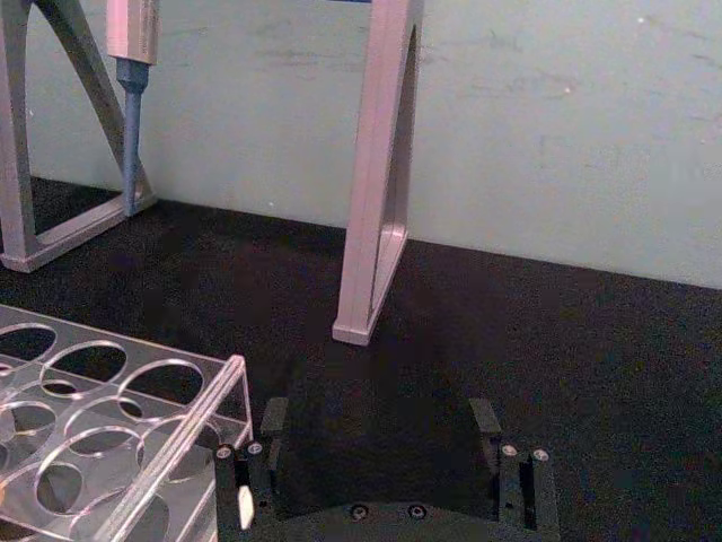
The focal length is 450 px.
1. What depth would a depth sensor at the camera report for the point at <656, 154>? Roughly is fine. Tell me briefly.
Somewhere near 37 cm.
2. What depth would a depth sensor at the camera report for the point at <58, 226>? Roughly is fine. Tell me briefly.
Somewhere near 40 cm.
3. What depth would a depth sensor at the camera report for the point at <226, 512>? Roughly is fine. Tell me briefly.
Somewhere near 12 cm.
4. What depth would a depth sensor at the camera report for the point at <615, 235>? Roughly is fine. Tell me briefly.
Somewhere near 41 cm.
5. What depth would a depth sensor at the camera report for the point at <720, 342>? Roughly is fine. Tell me briefly.
Somewhere near 33 cm.
6. What depth would a depth sensor at the camera report for the point at <503, 76>? Roughly is fine. Tell me briefly.
Somewhere near 37 cm.
7. Could you estimate how far the point at <295, 455> is from the camera? Roughly is fine. Answer in a sentence.
The camera is 23 cm from the point at <295, 455>.
